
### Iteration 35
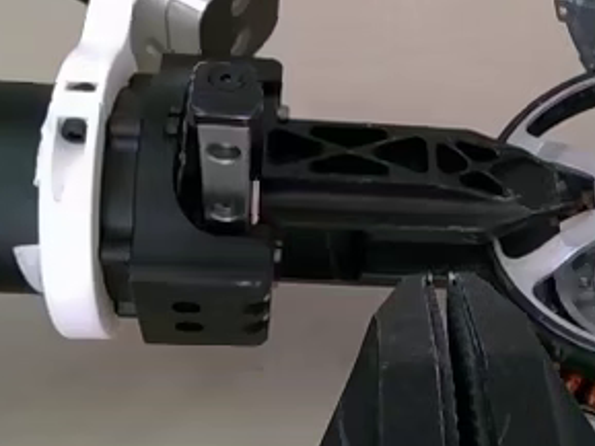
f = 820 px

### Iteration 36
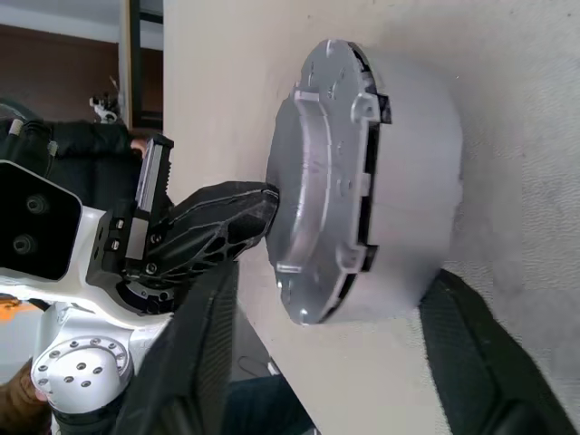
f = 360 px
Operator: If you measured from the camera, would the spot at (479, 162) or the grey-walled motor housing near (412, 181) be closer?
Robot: the grey-walled motor housing near (412, 181)
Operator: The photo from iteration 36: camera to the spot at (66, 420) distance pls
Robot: 24.9 cm
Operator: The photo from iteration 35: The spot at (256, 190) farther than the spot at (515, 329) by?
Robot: 8.0 cm
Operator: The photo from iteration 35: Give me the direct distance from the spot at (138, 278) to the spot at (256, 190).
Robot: 2.8 cm
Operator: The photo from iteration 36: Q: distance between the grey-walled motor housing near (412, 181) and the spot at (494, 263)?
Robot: 4.4 cm
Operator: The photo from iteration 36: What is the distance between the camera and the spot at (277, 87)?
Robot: 20.8 cm
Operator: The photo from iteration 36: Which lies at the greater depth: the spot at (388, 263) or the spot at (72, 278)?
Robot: the spot at (72, 278)
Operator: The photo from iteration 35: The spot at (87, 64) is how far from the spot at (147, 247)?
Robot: 3.9 cm
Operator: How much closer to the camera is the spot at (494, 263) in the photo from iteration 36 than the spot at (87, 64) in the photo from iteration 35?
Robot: 6.4 cm
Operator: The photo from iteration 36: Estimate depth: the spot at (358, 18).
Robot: 14.3 cm
